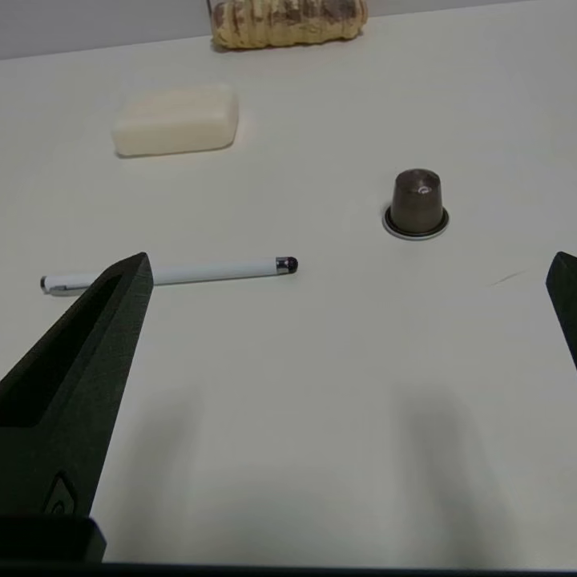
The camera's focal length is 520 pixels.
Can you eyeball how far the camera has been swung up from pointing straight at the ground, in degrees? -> 47
